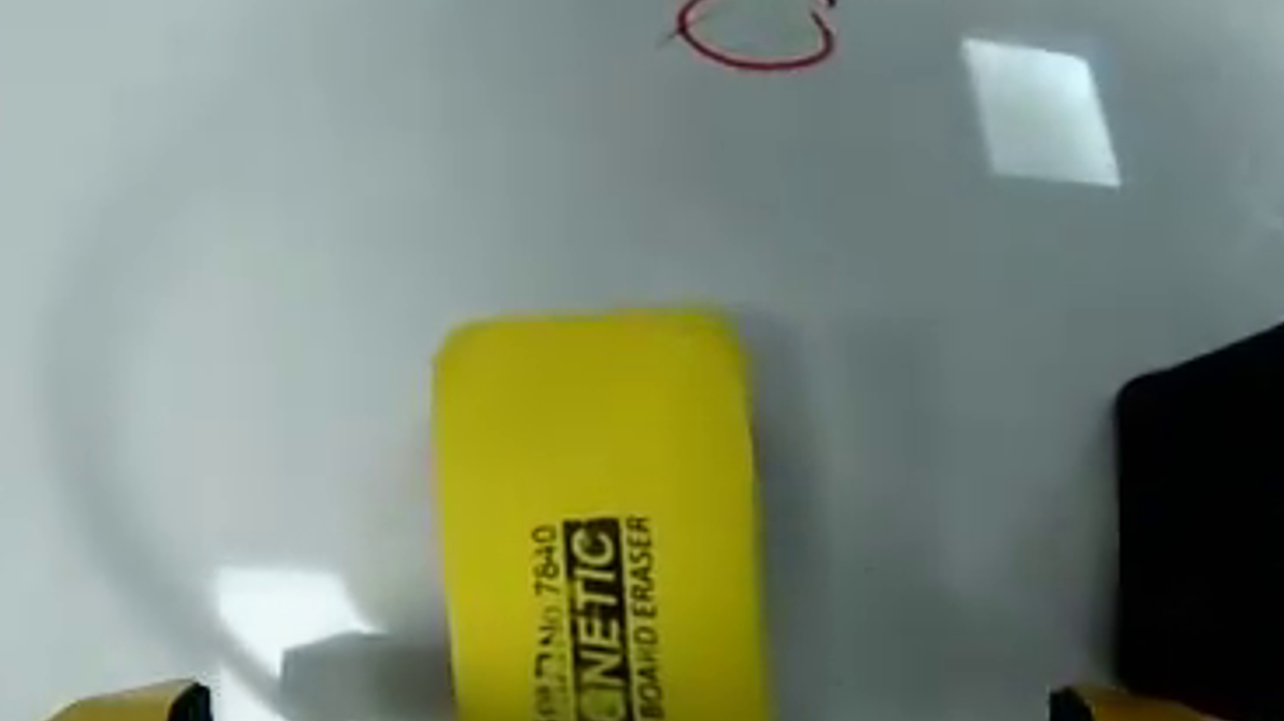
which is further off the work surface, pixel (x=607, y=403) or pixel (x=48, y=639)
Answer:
Pixel (x=607, y=403)
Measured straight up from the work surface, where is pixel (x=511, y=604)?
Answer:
Approx. 27 millimeters
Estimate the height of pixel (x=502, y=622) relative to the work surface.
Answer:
Approx. 27 millimeters
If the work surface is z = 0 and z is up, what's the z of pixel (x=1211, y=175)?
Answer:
Approx. 0 millimeters
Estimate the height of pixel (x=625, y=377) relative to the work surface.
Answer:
Approx. 28 millimeters
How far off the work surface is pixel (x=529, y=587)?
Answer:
Approx. 27 millimeters
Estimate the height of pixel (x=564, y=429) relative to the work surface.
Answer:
Approx. 28 millimeters
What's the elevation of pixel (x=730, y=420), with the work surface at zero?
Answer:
Approx. 27 millimeters
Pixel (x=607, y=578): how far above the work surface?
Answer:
Approx. 27 millimeters
